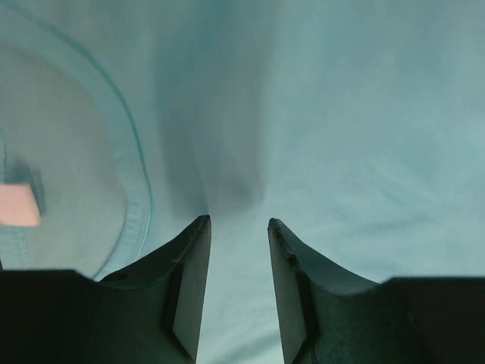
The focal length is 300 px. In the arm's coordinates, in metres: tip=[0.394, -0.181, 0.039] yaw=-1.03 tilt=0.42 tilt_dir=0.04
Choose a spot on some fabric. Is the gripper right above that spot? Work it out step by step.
Fabric: at (327, 117)
Going straight down, the gripper lands at: (231, 197)
Error right in the picture ≈ 0.051 m
Error up in the picture ≈ 0.045 m
Picture right, in the arm's axes = (cos(yaw), sin(yaw)) = (cos(-1.03), sin(-1.03)) = (0.515, -0.857)
Picture up, in the arm's axes = (-sin(yaw), cos(yaw)) = (0.857, 0.515)
Move = error right · picture right + error up · picture up = 0.051 · (0.515, -0.857) + 0.045 · (0.857, 0.515) = (0.065, -0.021) m
Goal = tip + move = (0.394, -0.181) + (0.065, -0.021) = (0.459, -0.202) m
Length of the move = √(0.065² + (-0.021)²) = 0.068 m
Lined up (within 0.02 m)? 0.068 ≥ 0.02, so no
